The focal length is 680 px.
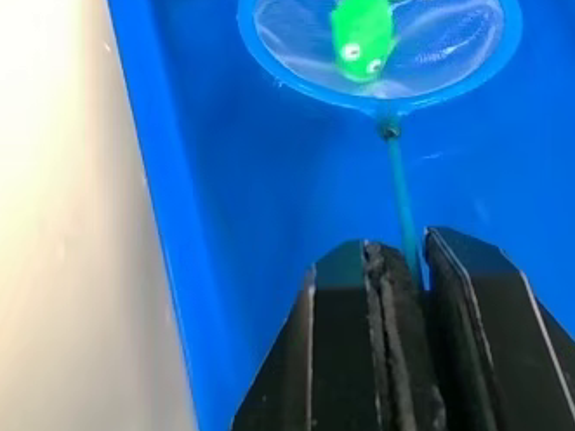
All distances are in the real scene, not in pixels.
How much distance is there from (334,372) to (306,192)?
144 millimetres

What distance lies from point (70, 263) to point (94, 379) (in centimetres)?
3.8

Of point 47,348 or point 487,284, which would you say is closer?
point 487,284

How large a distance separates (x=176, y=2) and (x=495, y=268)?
20.3 cm

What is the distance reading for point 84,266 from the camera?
0.708 feet

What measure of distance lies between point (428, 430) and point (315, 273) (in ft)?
0.078

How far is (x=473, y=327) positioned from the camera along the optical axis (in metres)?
0.065

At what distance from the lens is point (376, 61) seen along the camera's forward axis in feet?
0.564

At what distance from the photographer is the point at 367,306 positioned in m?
0.070

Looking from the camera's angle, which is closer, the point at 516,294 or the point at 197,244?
the point at 516,294

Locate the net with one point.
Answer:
(377, 21)

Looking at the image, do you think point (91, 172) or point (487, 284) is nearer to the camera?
point (487, 284)

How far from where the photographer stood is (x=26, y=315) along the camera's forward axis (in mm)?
210

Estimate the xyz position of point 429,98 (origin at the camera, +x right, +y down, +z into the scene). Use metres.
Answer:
(0.035, -0.029, 0.165)

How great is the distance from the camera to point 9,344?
8.11 inches

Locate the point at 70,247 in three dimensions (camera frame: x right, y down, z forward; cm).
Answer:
(-6.7, 1.0, 21.9)

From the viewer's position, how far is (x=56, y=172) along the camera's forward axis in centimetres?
23.3

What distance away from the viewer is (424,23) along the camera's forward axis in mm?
179
